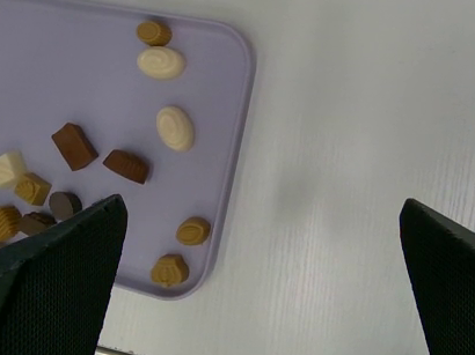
Give the straight-line distance between the lavender tray at x=37, y=63 and the tool tip. (in centimetres) Round it. Write numbers in words.
thirty-three centimetres
Suppose you drive the end effector forward by 20 centimetres. Would you still come up short of the chocolate at x=73, y=143? (Y/N)
N
How far does the chocolate at x=73, y=143 sit to either side of the jaws, in centimetres? Round it. Write numbers in words.
left by sixteen centimetres
